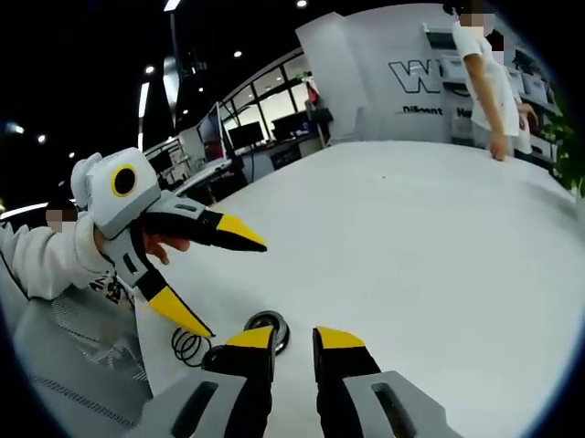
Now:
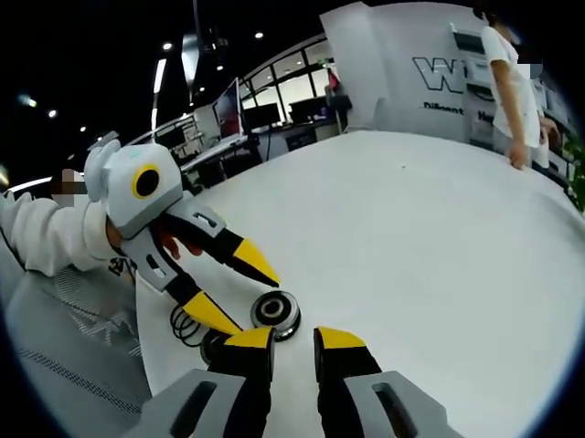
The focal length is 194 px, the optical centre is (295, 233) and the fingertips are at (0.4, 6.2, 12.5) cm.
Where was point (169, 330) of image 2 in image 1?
[171, 354]
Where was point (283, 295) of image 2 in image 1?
[272, 315]
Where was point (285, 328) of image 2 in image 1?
[276, 343]
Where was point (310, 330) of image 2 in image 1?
[307, 334]
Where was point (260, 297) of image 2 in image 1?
[251, 317]
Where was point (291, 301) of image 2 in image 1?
[279, 320]
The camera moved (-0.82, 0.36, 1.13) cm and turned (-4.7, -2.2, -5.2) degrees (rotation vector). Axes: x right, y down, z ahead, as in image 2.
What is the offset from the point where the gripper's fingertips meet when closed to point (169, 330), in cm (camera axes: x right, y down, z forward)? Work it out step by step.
Match in image 1: (171, 354)
Lens distortion: too large to triangulate
Depth ≈ 16.5 cm
Right of the camera ≈ -14.2 cm
Down from the camera ≈ 11.0 cm
From the fingertips = (right, down, depth) - fingertips = (-14.2, 11.0, 16.5) - (0.4, 6.2, 12.5) = (-14.6, 4.8, 4.0) cm
Between the fingers? no
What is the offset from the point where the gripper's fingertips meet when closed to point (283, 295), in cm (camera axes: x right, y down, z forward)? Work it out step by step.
Match in image 1: (272, 315)
Lens distortion: small
Without the rotation = (272, 315) rotated by (4.7, 2.2, 5.2) degrees = (274, 295)
Parallax in x = 274 - 283 = -9 px, too small to triangulate
Depth ≈ 15.9 cm
Right of the camera ≈ -1.0 cm
Down from the camera ≈ 5.3 cm
From the fingertips = (right, down, depth) - fingertips = (-1.0, 5.3, 15.9) - (0.4, 6.2, 12.5) = (-1.4, -0.9, 3.4) cm
Between the fingers? no
